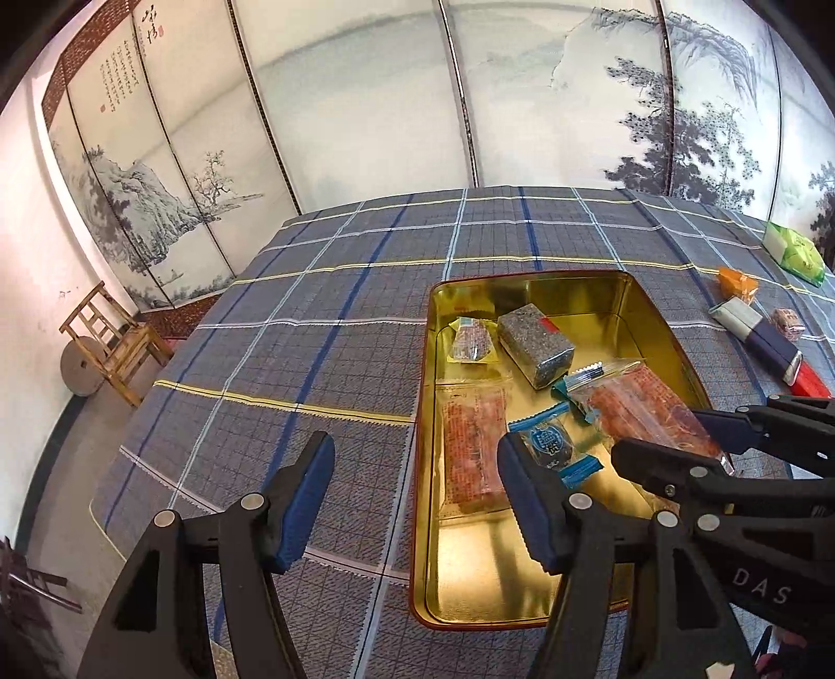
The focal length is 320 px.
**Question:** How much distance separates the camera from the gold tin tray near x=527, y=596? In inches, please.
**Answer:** 5.0 in

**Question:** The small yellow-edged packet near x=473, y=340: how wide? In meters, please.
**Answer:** 0.029 m

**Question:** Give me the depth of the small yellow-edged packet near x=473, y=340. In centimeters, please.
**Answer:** 23.6 cm

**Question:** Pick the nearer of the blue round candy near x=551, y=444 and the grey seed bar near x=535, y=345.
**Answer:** The blue round candy

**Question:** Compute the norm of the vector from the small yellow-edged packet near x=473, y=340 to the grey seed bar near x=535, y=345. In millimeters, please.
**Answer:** 47 mm

